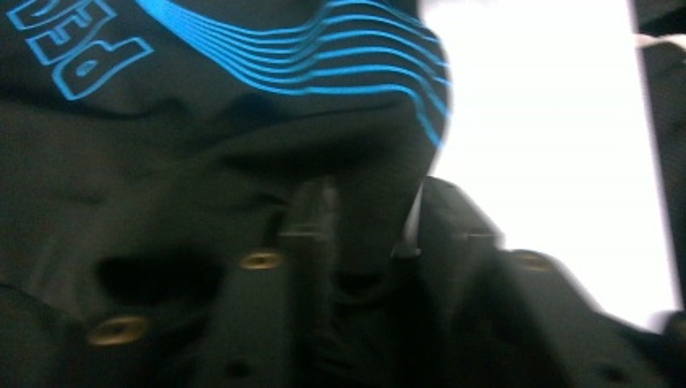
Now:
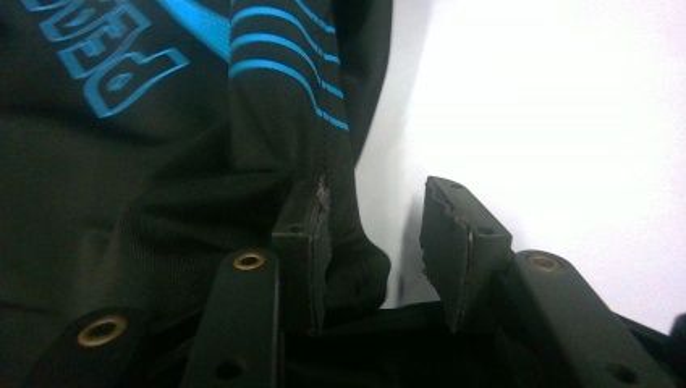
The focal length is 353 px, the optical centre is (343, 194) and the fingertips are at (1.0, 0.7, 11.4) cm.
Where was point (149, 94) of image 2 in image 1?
[116, 78]
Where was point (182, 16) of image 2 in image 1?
[148, 8]
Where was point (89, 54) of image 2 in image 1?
[57, 42]
